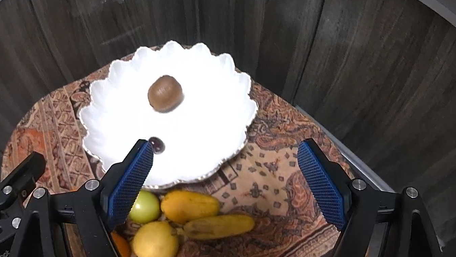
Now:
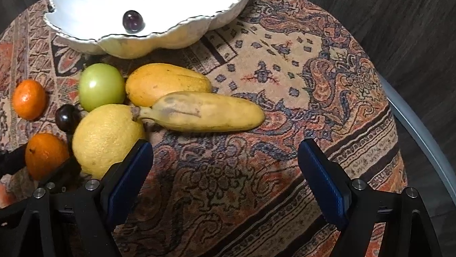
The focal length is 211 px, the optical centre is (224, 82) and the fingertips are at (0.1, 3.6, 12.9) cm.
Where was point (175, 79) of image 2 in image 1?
[196, 206]
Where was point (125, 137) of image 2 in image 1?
[169, 246]
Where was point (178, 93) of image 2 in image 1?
[199, 220]
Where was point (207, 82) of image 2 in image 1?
[216, 203]
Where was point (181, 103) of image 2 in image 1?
[201, 227]
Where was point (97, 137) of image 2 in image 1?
[153, 248]
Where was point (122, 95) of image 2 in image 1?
[159, 212]
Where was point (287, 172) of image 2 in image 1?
[269, 256]
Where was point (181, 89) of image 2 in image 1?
[200, 214]
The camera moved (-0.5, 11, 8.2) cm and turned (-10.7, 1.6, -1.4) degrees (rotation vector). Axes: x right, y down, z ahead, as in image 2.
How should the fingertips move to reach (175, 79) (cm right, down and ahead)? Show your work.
Same point in image 1: (196, 206)
Lens distortion: too large to triangulate
Estimated depth ~ 16.8 cm
Right of the camera = (x - centre x) * depth / focal length = (175 - 224) * 16.8 / 211 = -3.9 cm
Down from the camera = (y - centre y) * depth / focal length = (79 - 82) * 16.8 / 211 = -0.2 cm
From the fingertips = (right, down, depth) - fingertips = (-3.9, -0.2, 16.8) - (0.1, 3.6, 12.9) = (-4.0, -3.8, 3.9) cm
Between the fingers? no
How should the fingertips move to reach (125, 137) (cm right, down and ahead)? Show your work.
Same point in image 1: (169, 246)
Lens distortion: too large to triangulate
Estimated depth ~ 12.7 cm
Right of the camera ~ -6.7 cm
Down from the camera ~ 3.6 cm
From the fingertips = (right, down, depth) - fingertips = (-6.7, 3.6, 12.7) - (0.1, 3.6, 12.9) = (-6.8, 0.0, -0.2) cm
Between the fingers? no
